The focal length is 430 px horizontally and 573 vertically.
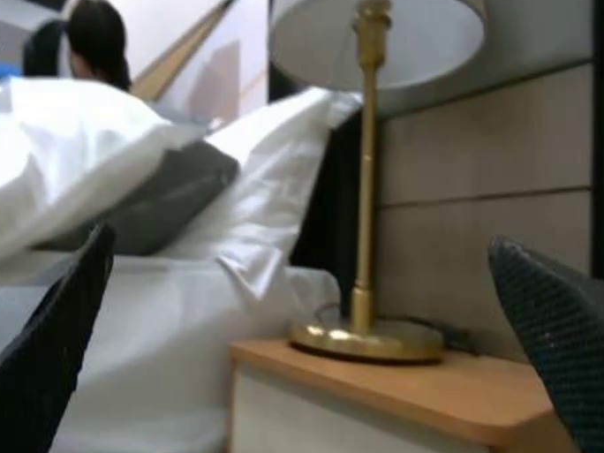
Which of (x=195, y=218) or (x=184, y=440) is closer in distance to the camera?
(x=184, y=440)

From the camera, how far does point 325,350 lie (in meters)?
0.54

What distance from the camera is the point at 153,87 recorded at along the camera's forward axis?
65.75 inches

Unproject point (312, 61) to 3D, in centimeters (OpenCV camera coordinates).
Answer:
(1.4, -18.7, 66.6)

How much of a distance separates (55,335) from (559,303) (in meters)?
0.11

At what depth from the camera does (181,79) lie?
1.41m

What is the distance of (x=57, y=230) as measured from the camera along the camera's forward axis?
50.0 centimetres

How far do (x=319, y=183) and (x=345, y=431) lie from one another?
0.48 meters

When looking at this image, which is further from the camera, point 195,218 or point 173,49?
point 173,49

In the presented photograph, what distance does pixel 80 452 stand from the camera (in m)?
0.49

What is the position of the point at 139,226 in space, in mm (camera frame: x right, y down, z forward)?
(-262, 0, 677)

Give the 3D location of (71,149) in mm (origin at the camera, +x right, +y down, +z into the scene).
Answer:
(-290, -73, 528)

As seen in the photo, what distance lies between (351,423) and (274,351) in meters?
0.16

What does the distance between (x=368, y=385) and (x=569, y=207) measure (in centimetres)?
35.6

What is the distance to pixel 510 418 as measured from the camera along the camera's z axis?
0.35m

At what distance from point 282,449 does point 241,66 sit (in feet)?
2.40

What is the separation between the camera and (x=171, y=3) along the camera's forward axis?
1637mm

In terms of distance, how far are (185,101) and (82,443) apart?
0.99 metres

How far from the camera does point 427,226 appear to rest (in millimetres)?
742

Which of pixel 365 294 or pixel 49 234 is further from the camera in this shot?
pixel 365 294

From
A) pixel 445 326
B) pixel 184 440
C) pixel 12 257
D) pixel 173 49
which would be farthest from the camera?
pixel 173 49

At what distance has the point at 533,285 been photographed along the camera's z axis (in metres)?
0.10

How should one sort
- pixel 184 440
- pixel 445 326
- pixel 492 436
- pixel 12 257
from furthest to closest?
pixel 445 326
pixel 184 440
pixel 12 257
pixel 492 436
